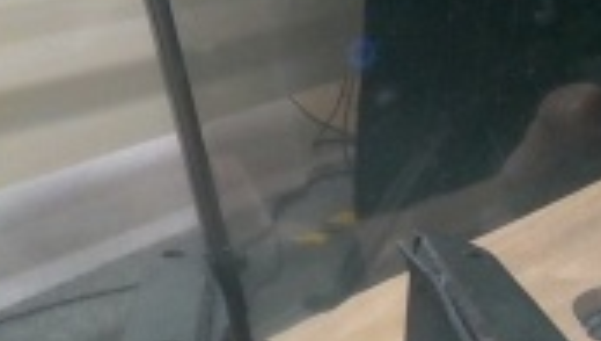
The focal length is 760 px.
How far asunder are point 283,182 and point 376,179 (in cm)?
2.5

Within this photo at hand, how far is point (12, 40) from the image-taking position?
122.2cm

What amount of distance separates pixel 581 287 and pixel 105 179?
5.764 feet

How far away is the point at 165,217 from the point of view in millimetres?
1713

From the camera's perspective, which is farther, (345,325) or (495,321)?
(345,325)

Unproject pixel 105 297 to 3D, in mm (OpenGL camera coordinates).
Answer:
(-387, -251, -1454)

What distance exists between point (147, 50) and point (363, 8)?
1331 mm

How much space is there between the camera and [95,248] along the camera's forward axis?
159.8 centimetres

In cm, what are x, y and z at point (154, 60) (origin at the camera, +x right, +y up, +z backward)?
(-27.5, 20.2, -142.2)

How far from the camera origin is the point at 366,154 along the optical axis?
5.20 inches

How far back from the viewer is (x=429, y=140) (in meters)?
0.146

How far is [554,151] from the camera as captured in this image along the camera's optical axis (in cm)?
17.5

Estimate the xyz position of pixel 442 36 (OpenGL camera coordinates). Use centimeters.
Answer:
(2.5, 2.4, -14.3)

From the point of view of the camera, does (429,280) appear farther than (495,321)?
Yes

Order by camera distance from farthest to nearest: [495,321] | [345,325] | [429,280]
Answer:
[345,325]
[429,280]
[495,321]

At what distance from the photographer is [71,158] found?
137.9 centimetres

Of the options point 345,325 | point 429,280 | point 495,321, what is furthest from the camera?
point 345,325

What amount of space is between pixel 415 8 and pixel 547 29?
47 millimetres

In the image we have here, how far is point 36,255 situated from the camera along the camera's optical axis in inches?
61.43

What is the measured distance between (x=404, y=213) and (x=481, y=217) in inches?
1.14

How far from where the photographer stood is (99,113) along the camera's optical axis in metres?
1.382
